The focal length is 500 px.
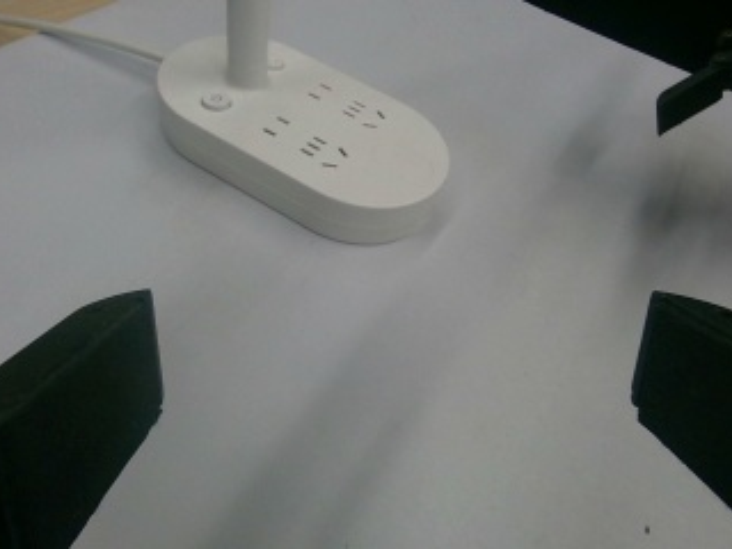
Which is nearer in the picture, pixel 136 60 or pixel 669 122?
pixel 669 122

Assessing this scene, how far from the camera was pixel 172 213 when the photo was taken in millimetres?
257

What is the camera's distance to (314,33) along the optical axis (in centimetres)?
38.4

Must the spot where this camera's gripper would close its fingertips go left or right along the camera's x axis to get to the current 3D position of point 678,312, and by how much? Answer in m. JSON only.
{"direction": "right", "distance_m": 0.044}

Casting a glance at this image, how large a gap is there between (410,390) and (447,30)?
33.1cm

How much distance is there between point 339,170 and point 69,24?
240 mm

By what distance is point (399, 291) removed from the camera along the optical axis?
0.847 feet

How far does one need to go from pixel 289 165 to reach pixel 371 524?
0.169 m

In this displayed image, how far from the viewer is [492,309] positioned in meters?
0.263

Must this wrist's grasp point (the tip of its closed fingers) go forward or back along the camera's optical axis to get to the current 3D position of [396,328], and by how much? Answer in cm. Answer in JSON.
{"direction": "forward", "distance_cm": 13.1}

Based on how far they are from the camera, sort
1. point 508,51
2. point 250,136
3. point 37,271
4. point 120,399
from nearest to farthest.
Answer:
point 120,399 < point 37,271 < point 250,136 < point 508,51

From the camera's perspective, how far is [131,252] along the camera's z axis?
0.783 ft

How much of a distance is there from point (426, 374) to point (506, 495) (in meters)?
0.061

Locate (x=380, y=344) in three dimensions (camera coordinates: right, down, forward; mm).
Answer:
(7, 33, 238)

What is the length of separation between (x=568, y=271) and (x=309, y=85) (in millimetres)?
187

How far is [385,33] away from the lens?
15.92 inches

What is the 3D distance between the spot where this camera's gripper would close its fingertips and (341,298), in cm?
13.6

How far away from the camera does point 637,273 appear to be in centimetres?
30.1

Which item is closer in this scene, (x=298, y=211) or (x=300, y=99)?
(x=298, y=211)

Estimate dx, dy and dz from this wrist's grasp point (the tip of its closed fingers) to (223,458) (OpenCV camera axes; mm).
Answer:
(-63, 65, 81)

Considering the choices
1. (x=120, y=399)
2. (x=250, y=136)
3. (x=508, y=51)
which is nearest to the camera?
(x=120, y=399)

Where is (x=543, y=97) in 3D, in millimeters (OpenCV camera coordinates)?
(139, -139, 393)

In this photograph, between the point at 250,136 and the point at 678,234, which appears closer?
the point at 250,136

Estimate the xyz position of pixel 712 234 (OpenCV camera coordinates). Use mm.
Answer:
(231, -27, 337)

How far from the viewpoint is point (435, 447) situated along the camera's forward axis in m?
0.215

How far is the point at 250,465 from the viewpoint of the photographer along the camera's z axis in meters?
0.195
